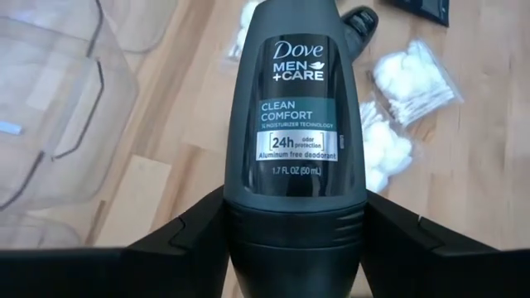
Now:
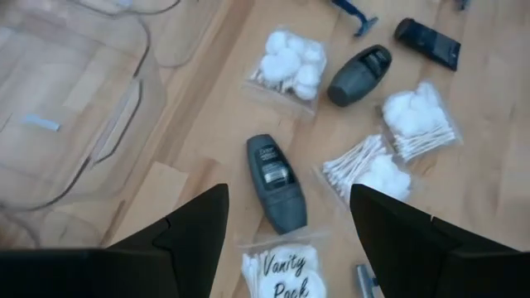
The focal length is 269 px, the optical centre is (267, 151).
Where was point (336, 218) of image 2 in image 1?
hidden
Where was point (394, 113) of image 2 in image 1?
[386, 77]
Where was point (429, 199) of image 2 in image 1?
[433, 165]
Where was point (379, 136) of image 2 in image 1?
[373, 102]
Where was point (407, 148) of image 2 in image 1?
[405, 112]
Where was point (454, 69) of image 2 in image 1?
[445, 24]
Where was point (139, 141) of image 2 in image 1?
[113, 135]
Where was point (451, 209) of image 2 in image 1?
[457, 172]
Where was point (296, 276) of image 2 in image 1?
hidden
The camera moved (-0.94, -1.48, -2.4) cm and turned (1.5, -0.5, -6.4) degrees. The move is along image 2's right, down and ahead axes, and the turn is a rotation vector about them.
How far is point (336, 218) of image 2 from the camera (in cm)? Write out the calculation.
In image 1: hidden, so can't triangulate
Estimated depth ≈ 30.7 cm
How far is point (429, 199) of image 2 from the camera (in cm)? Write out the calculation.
In image 1: (433, 165)
Lens distortion: small
With the camera's turn undone = (433, 165) rotated by (-1.5, 0.5, 6.4) degrees = (434, 191)
Shift in y = 191 − 199 = -8 px, too small to triangulate
Estimated depth ≈ 32.9 cm
